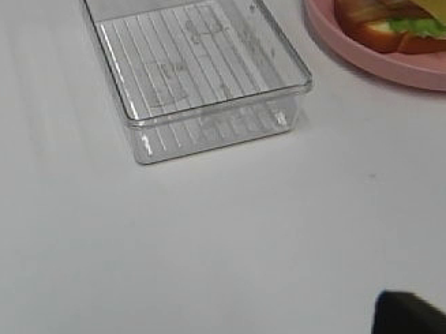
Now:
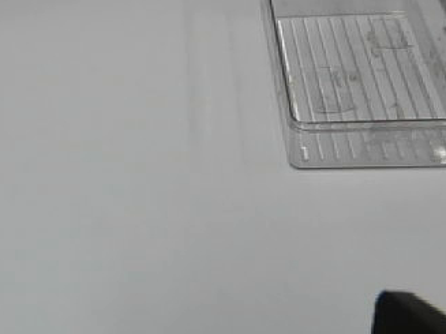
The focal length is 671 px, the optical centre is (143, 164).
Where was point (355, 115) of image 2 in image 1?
[188, 102]
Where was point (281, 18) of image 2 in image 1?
[103, 21]
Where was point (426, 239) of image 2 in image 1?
[271, 205]
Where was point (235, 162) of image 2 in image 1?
[84, 171]
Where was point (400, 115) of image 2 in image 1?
[228, 95]
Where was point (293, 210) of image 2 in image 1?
[148, 206]
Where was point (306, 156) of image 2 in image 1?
[150, 151]
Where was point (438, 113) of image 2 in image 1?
[260, 87]
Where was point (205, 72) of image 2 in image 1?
[39, 88]
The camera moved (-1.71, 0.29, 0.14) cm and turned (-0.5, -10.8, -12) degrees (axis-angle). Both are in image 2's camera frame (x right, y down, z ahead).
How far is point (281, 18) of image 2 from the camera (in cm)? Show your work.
In image 1: (103, 21)
Lens distortion: small
Corrected for the turn = (103, 21) rotated by (0.5, 10.8, 12) degrees = (261, 21)
Disparity in x = 261 − 281 = -20 px
Pixels from centre = 261 − 143 = 118 px
Depth = (focal length × move right − pixels from centre × move ahead) ÷ disparity = (671 × (-1.71) − 118 × 0.14) ÷ (-20) = (-1147.41 − 16.52) ÷ (-20) = -1163.93 ÷ (-20) = 58.2 cm
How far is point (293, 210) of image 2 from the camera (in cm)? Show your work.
In image 1: (148, 206)
Lens distortion: small
Corrected for the turn = (148, 206) rotated by (0.5, 10.8, 12) degrees = (267, 214)
Disparity in x = 267 − 293 = -26 px
Pixels from centre = 267 − 143 = 124 px
Depth = (focal length × move right − pixels from centre × move ahead) ÷ disparity = (671 × (-1.71) − 124 × 0.14) ÷ (-26) = (-1147.41 − 17.36) ÷ (-26) = -1164.77 ÷ (-26) = 44.8 cm
